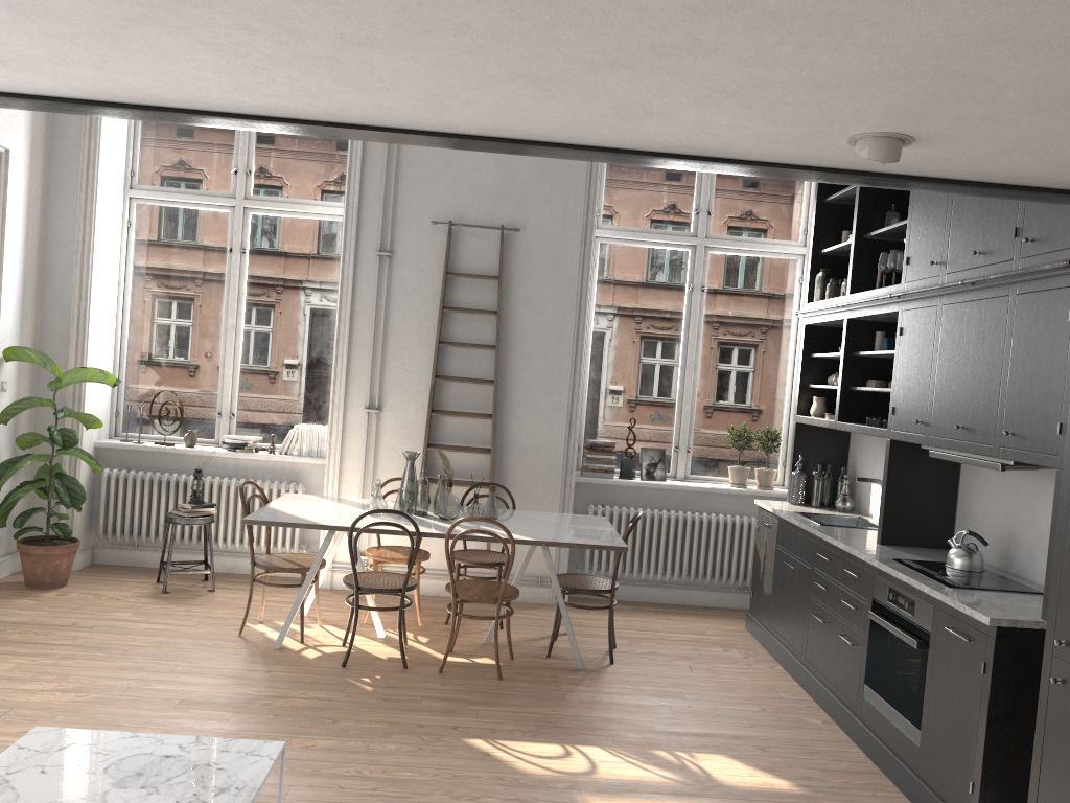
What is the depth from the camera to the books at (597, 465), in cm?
733.2
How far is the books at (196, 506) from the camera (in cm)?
667.1
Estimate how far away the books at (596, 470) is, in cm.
731.7
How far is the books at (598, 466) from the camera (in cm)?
731.7
